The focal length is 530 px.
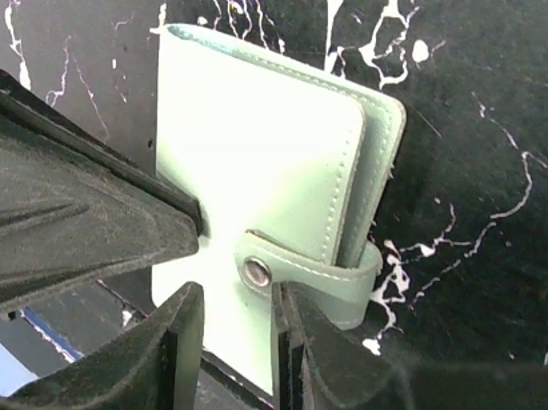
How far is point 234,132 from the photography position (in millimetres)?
149

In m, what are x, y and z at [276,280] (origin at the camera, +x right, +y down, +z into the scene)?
(0.001, 0.022, 0.153)

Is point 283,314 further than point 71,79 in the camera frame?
No

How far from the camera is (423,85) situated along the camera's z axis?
0.424ft

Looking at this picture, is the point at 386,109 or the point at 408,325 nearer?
the point at 386,109

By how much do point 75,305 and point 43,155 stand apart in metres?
0.18

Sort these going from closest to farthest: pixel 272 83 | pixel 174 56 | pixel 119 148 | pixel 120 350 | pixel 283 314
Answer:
1. pixel 120 350
2. pixel 283 314
3. pixel 272 83
4. pixel 174 56
5. pixel 119 148

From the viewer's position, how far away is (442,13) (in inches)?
4.78

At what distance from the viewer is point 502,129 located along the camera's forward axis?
12.1cm

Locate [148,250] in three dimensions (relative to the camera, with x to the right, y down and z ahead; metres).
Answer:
(-0.038, 0.014, 0.160)

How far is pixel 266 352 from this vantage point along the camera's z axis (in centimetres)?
17.2

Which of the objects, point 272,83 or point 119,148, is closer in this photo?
point 272,83

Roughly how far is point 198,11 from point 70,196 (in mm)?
70

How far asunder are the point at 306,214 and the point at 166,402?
7.3 cm

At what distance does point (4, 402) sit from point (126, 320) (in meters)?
0.24

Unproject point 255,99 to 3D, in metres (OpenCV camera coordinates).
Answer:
(-0.005, -0.028, 0.140)

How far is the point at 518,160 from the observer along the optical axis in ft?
0.40

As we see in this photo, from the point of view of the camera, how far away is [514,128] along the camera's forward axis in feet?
0.39

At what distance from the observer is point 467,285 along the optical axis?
0.14 meters

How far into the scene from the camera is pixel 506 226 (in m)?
0.13

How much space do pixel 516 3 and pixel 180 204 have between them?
10.5 centimetres

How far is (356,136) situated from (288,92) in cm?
2.1

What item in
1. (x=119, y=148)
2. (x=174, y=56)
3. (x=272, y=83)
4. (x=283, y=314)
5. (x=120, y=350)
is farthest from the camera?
(x=119, y=148)
